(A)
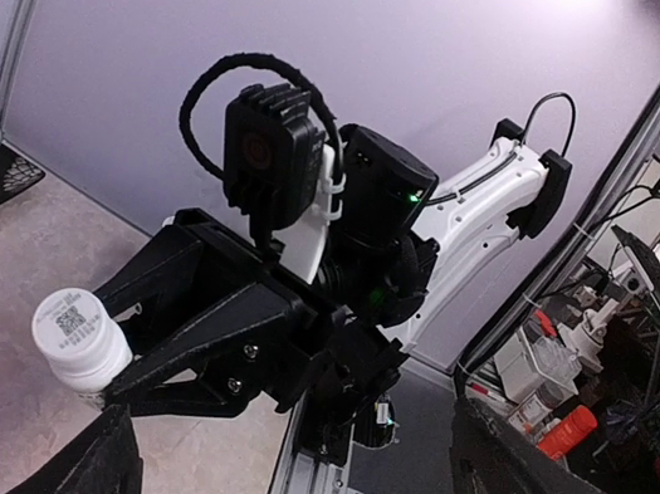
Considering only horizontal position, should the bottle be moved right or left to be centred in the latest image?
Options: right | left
right

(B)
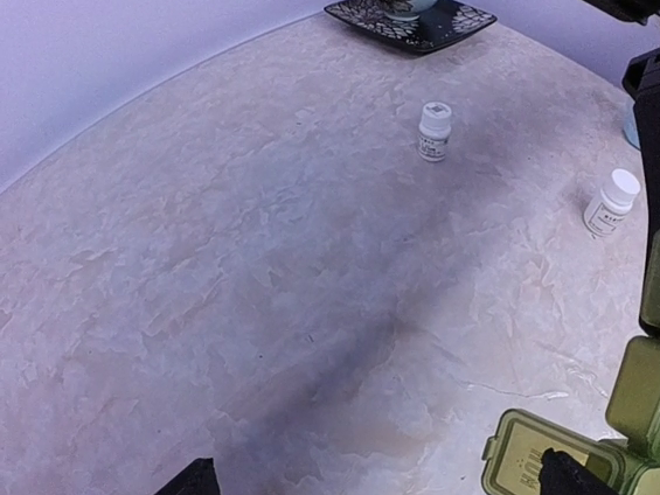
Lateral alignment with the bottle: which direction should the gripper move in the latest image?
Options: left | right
right

